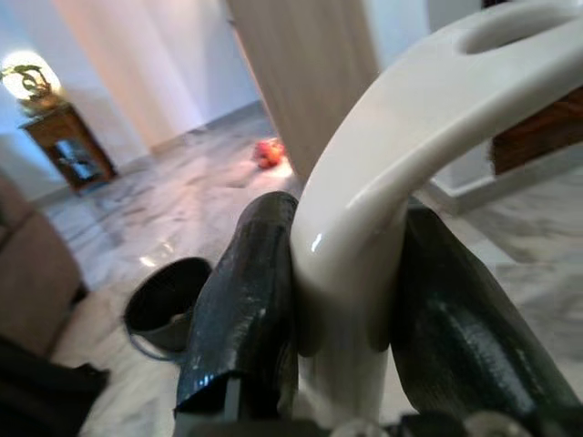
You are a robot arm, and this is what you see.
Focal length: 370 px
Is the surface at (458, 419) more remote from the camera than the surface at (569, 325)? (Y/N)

N

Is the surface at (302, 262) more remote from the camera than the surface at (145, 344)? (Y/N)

N

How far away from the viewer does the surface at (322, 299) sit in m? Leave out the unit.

0.065

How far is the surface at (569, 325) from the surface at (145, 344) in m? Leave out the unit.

1.045

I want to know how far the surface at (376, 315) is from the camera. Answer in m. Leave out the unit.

0.068

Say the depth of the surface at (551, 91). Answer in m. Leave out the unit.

0.083

